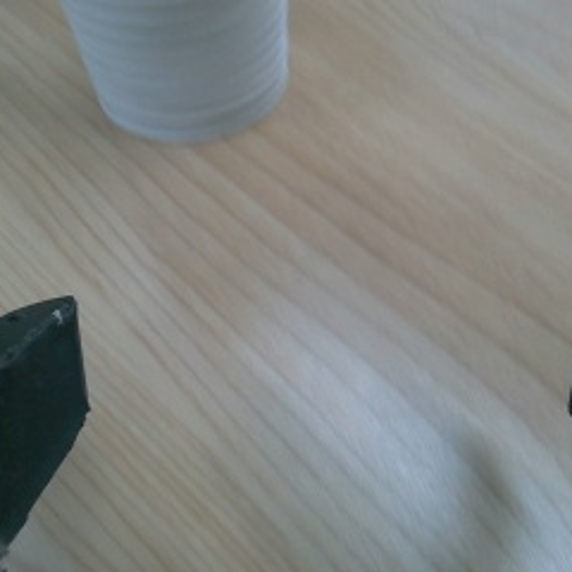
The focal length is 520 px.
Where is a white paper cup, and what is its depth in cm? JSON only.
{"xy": [184, 58], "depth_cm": 15.3}
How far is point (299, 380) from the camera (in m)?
0.131
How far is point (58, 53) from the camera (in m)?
0.212
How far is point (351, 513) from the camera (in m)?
0.114
